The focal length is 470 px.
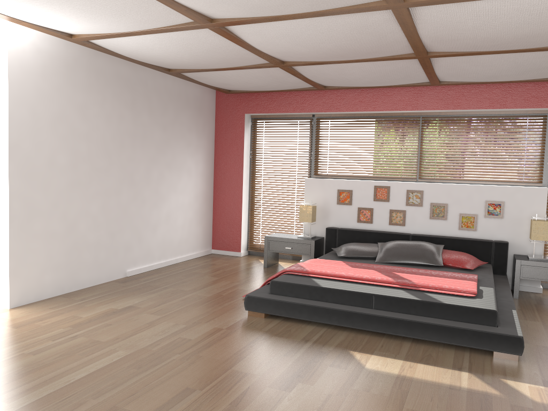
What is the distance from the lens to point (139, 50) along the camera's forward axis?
4352 millimetres

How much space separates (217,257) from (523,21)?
16.1 ft

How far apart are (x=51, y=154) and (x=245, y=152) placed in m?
3.06

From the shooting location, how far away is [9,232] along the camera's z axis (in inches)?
162

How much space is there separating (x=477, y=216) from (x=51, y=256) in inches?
185

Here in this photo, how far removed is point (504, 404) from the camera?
8.86 feet

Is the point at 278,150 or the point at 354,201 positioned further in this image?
the point at 278,150

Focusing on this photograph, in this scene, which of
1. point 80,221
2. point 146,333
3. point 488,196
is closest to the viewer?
point 146,333

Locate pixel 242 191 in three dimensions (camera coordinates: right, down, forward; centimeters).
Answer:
(-47, -21, 699)

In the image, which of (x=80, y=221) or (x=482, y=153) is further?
(x=482, y=153)

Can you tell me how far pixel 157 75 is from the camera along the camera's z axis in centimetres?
581

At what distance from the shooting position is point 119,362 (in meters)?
3.10

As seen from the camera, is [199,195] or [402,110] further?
[199,195]

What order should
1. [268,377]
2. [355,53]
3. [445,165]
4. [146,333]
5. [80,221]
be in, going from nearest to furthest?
[268,377] → [146,333] → [355,53] → [80,221] → [445,165]

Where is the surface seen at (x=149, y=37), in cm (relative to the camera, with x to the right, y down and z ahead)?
(-104, -141, 396)

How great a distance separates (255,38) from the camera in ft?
12.8

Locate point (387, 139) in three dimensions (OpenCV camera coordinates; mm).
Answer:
(1499, -868, 6286)

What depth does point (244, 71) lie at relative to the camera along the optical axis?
5205mm

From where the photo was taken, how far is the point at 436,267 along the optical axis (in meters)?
5.11

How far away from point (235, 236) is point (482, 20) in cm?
468

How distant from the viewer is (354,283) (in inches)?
166

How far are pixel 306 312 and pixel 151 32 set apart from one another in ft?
8.56

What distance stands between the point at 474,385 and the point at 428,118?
3905mm
